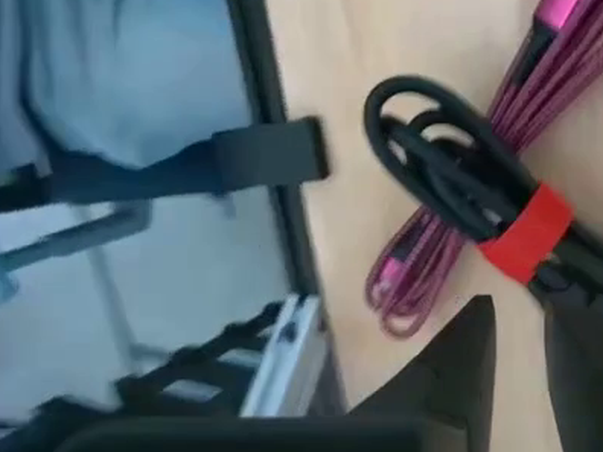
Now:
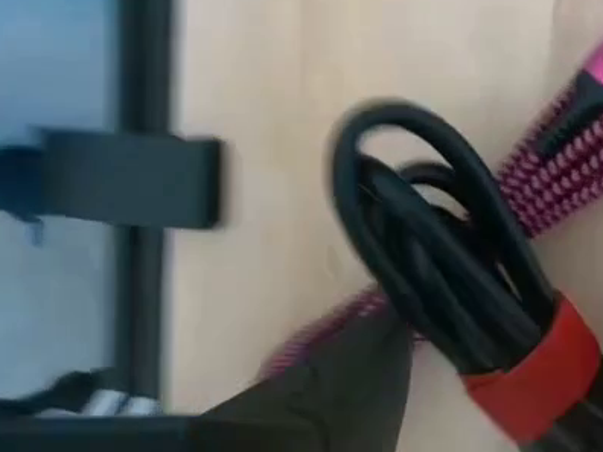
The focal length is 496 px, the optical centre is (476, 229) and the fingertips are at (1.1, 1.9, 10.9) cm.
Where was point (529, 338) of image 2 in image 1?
[511, 217]
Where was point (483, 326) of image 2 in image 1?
[484, 215]
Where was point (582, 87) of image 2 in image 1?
[536, 26]
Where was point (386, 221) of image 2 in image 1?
[412, 159]
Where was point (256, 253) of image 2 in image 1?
[355, 188]
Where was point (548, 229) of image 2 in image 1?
[533, 133]
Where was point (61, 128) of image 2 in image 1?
[225, 130]
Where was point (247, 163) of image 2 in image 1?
[336, 129]
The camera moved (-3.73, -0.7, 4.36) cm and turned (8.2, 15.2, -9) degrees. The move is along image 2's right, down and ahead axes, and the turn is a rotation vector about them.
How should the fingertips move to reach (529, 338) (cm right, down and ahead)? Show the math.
Match in image 1: (511, 217)
Lens distortion: small
With the camera's turn undone = (511, 217) rotated by (-8.2, -15.2, 9) degrees = (374, 284)
Parallax in x = 374 - 529 = -155 px
Pixels from centre = 374 - 476 = -102 px
Depth = (focal length · move right - pixels from centre · move ahead) / parallax = (496 · (-3.73) - (-102) · 4.36) / (-155) = (-1850.08 - (-444.72)) / (-155) = -1405.36 / (-155) = 9.1 cm
Right of the camera = (x - centre x) · depth / focal length = (529 - 476) · 9.1 / 496 = 1.0 cm
Down from the camera = (y - centre y) · depth / focal length = (338 - 229) · 9.1 / 496 = 2.0 cm
From the fingertips = (right, down, depth) - fingertips = (1.0, 2.0, 9.1) - (1.1, 1.9, 10.9) = (-0.1, 0.1, -1.8) cm
Between the fingers? yes
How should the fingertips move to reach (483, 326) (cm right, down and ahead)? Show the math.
Match in image 1: (484, 215)
Lens distortion: small
With the camera's turn undone = (484, 215) rotated by (-8.2, -15.2, 9) degrees = (346, 278)
Parallax in x = 346 - 483 = -137 px
Pixels from centre = 346 - 476 = -130 px
Depth = (focal length · move right - pixels from centre · move ahead) / parallax = (496 · (-3.73) - (-130) · 4.36) / (-137) = (-1850.08 - (-566.8)) / (-137) = -1283.28 / (-137) = 9.4 cm
Right of the camera = (x - centre x) · depth / focal length = (483 - 476) · 9.4 / 496 = 0.1 cm
Down from the camera = (y - centre y) · depth / focal length = (326 - 229) · 9.4 / 496 = 1.8 cm
From the fingertips = (right, down, depth) - fingertips = (0.1, 1.8, 9.4) - (1.1, 1.9, 10.9) = (-1.0, -0.1, -1.5) cm
Between the fingers? yes
